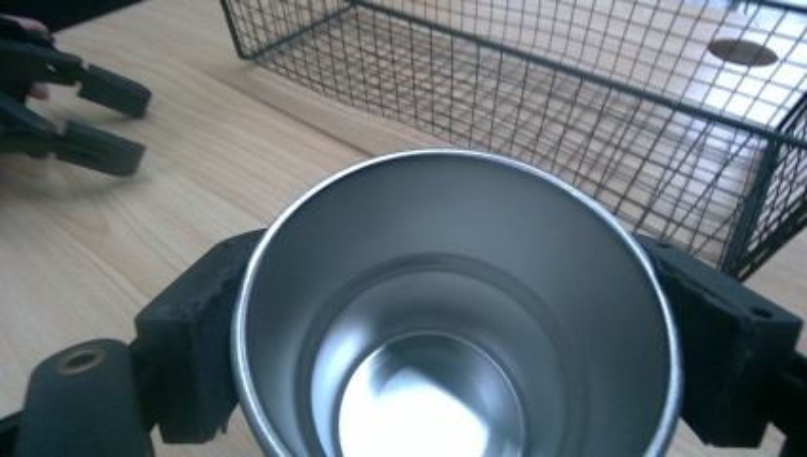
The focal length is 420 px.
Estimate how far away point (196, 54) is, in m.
0.37
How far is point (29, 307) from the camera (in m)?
0.20
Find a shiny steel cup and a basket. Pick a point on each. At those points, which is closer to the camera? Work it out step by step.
Shiny steel cup: pixel (455, 328), depth ~ 11.3 cm
Basket: pixel (636, 94), depth ~ 16.6 cm
Comparison: 11.3 < 16.6
Closer to the camera: shiny steel cup
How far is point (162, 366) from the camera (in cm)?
6.2
